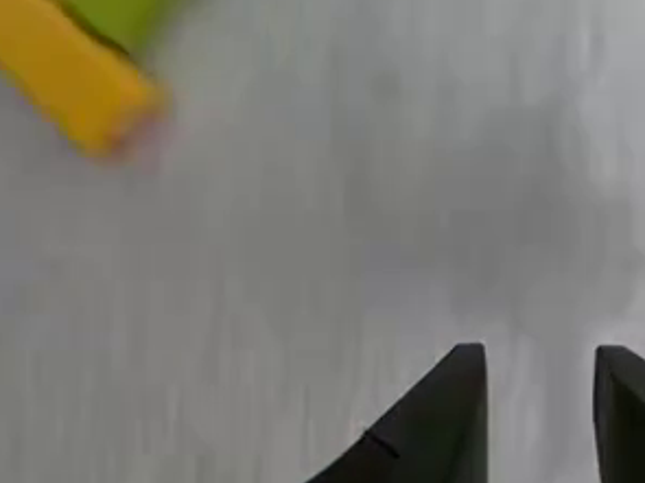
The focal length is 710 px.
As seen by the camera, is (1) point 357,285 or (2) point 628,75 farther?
(1) point 357,285

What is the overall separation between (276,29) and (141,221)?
6.7cm

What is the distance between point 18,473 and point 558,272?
175 millimetres

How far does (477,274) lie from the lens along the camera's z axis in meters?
0.192

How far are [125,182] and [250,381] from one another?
2.62 inches

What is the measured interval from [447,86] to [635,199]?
59 millimetres

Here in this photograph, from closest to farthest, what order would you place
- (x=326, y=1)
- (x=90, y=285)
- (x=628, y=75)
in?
(x=628, y=75) < (x=326, y=1) < (x=90, y=285)

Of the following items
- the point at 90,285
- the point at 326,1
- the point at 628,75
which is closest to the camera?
the point at 628,75

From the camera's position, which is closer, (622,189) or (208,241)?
(622,189)

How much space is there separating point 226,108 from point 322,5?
39 mm

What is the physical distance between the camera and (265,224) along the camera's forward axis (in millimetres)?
207

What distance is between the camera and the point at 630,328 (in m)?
0.182

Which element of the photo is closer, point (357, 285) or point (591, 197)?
point (591, 197)

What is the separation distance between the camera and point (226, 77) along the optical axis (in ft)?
0.675

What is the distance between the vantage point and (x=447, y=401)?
0.264ft

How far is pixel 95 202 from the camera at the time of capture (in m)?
0.221

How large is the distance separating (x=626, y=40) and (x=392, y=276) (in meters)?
0.088

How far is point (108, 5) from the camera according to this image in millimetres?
195

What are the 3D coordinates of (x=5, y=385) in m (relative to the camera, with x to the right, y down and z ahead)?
(-0.093, 0.044, 0.236)

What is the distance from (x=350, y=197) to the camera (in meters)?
0.200

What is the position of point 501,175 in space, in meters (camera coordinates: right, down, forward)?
(0.048, -0.018, 0.187)

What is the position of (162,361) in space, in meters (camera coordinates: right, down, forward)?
(-0.045, 0.035, 0.221)

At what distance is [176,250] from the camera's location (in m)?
0.215
